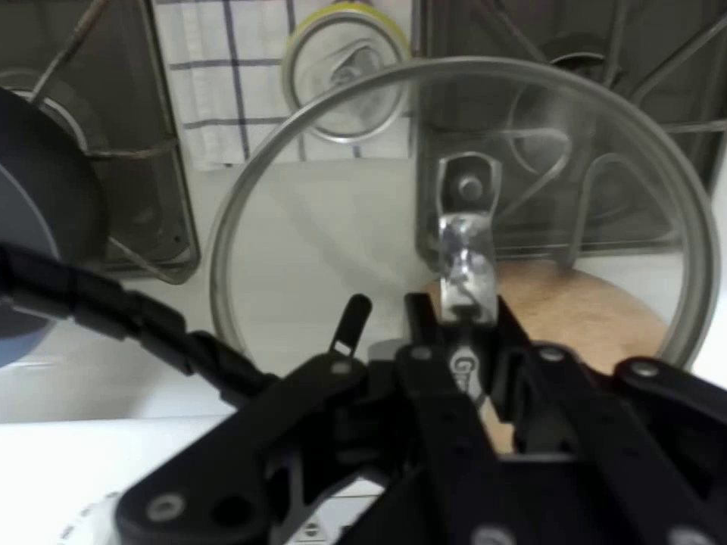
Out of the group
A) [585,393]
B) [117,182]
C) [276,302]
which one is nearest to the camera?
[585,393]

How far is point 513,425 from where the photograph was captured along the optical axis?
13.4 cm

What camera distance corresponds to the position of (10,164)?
0.909 ft

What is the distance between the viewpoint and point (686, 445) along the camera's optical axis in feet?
0.362

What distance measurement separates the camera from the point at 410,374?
120 millimetres

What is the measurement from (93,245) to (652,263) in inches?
16.02

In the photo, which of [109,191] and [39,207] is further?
[109,191]

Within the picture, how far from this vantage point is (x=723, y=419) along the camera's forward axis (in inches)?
4.11

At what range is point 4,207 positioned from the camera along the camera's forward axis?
38.7 cm

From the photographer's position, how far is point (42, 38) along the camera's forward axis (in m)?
0.356

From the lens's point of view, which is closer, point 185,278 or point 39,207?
point 39,207

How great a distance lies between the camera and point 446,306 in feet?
0.516

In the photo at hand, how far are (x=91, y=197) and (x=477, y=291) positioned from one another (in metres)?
0.272

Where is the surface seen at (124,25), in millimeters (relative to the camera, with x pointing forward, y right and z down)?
(351, -152, -158)

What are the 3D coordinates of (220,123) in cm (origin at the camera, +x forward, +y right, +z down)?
(38.0, -9.8, -10.2)

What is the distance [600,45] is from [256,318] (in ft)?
1.046

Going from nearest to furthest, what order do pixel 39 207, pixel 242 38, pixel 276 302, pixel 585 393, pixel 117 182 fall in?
pixel 585 393 < pixel 39 207 < pixel 242 38 < pixel 117 182 < pixel 276 302

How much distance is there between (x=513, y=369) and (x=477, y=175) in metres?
0.062

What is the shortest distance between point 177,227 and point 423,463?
0.370 m

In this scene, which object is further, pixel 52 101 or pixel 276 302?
pixel 276 302

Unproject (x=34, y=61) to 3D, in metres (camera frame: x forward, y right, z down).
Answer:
(0.362, -0.217, -0.139)

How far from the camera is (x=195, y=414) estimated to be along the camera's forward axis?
0.435 meters

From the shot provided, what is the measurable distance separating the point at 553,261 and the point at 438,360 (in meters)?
0.340
